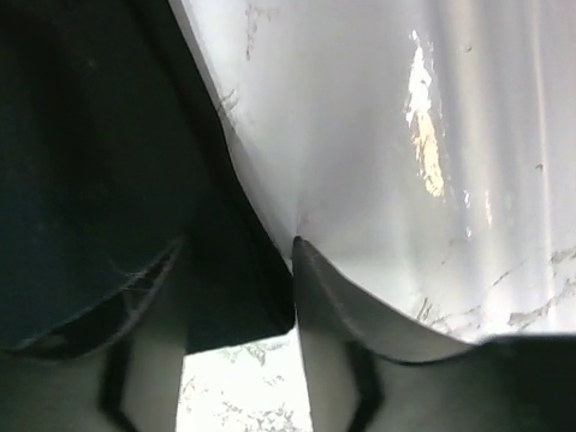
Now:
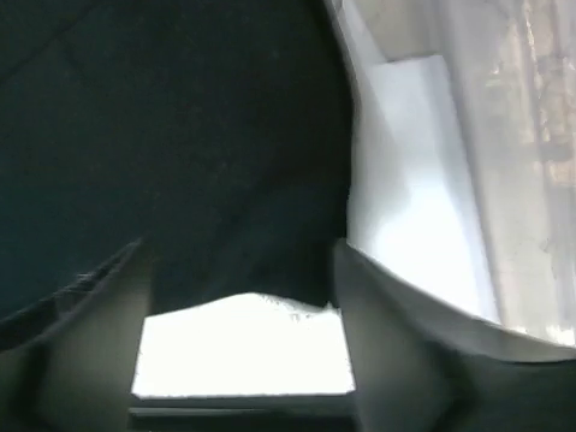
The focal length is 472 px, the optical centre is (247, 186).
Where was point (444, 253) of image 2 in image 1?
out of view
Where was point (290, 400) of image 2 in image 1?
out of view
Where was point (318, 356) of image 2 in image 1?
out of view
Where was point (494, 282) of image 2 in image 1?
out of view
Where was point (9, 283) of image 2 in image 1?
out of view
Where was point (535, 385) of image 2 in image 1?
on the gripper
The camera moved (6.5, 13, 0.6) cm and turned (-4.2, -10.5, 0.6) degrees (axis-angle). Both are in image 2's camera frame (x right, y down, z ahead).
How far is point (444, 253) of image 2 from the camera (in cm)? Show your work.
Same point in image 1: out of view, so can't triangulate
Estimated depth ≈ 18.3 cm
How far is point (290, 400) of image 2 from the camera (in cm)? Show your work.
Same point in image 1: out of view, so can't triangulate
Estimated depth ≈ 25.9 cm
